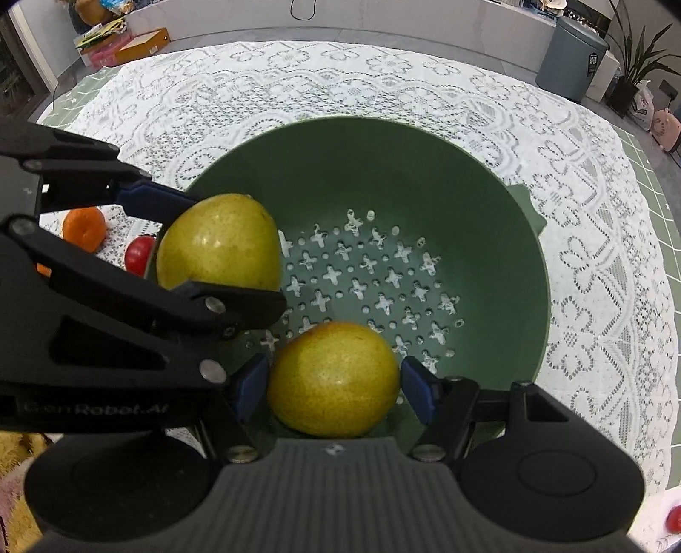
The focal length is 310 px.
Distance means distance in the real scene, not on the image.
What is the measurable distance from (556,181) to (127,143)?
0.50m

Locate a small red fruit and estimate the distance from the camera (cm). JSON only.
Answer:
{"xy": [139, 254], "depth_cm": 21.2}

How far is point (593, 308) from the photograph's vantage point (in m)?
0.21

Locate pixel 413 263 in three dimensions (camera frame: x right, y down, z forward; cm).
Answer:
(5.7, -1.7, 22.6)

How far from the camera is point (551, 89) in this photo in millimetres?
1000

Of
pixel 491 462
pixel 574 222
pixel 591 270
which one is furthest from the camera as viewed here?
pixel 574 222

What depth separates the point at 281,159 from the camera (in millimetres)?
194

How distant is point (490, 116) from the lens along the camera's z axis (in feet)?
0.99

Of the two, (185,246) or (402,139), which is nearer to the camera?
(185,246)

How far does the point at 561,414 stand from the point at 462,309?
0.14m

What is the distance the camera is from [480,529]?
3.4cm

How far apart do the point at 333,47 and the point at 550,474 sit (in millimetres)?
510

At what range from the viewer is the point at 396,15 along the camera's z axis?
107.8 centimetres

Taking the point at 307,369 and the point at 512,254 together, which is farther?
the point at 512,254

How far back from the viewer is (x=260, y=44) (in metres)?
0.39

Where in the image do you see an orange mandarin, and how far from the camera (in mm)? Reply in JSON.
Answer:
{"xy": [83, 227], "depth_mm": 218}

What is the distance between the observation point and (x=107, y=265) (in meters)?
0.07

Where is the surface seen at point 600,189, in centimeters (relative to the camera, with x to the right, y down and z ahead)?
(30.7, -11.2, 26.0)

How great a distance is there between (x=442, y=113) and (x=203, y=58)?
386 mm
